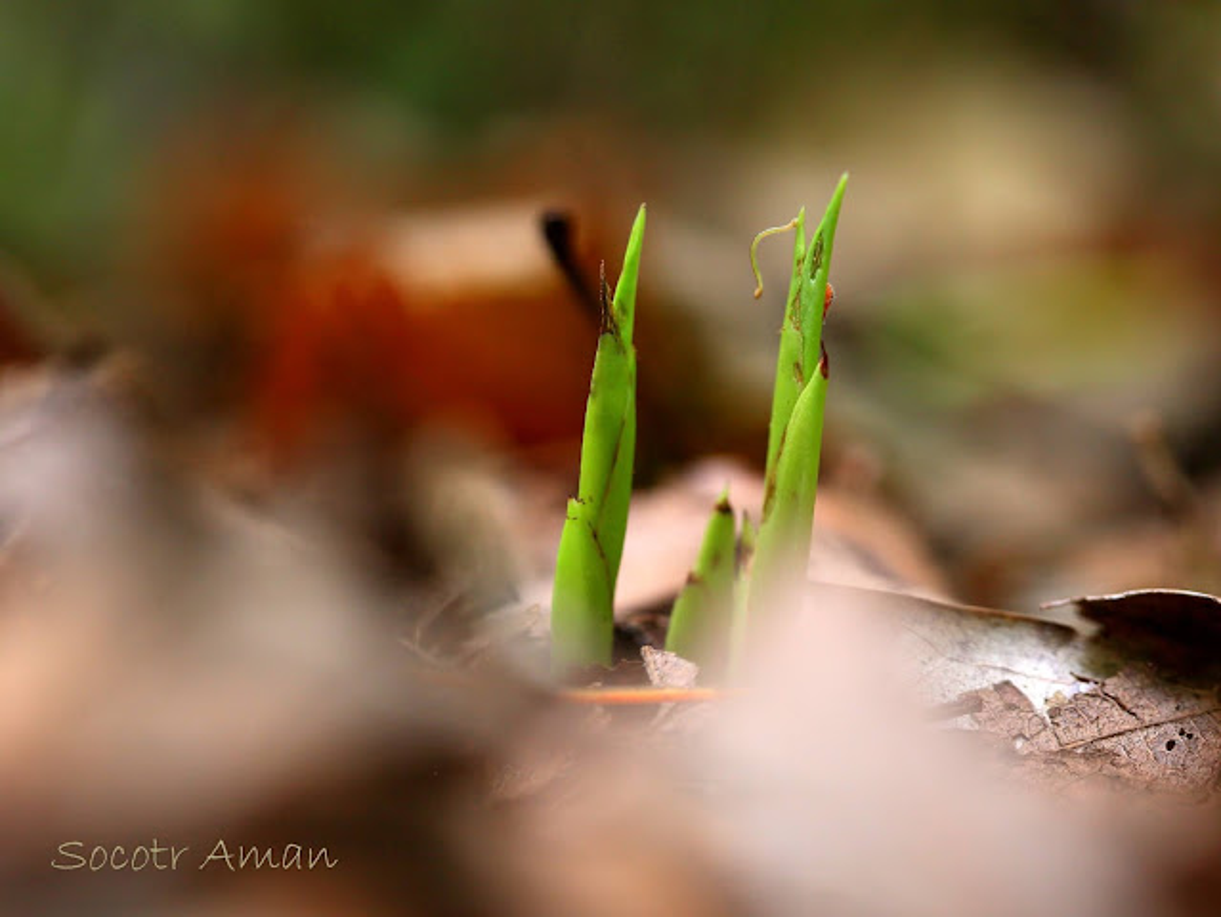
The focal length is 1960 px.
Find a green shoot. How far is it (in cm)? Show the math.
Pixel: (600, 482)
Endpoints: (578, 665), (642, 207)
Size in pixels = √((642 − 578)² + (665 − 207)²) = 462 px
Real size ≈ 5.6 cm
Depth = focal length × real size / size in pixels = 1960 × 5.6 / 462 = 23.8 cm
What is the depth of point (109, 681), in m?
0.197
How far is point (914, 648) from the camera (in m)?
0.242
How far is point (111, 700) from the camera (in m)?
0.194
